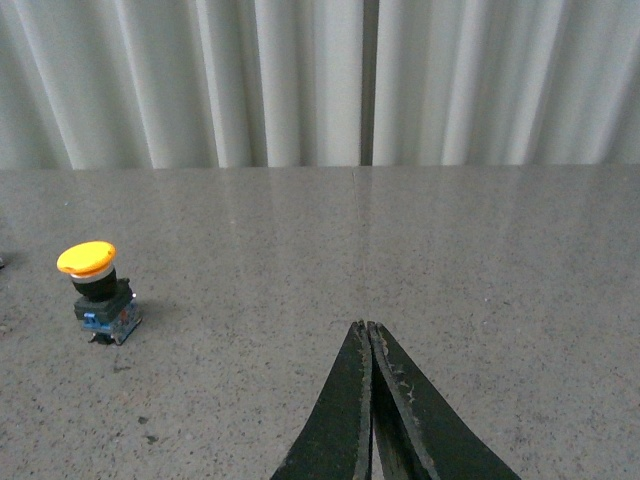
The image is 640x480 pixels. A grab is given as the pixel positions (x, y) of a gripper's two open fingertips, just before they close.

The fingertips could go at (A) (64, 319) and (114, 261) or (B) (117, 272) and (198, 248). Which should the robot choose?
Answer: A

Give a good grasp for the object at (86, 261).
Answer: [[53, 301], [138, 273]]

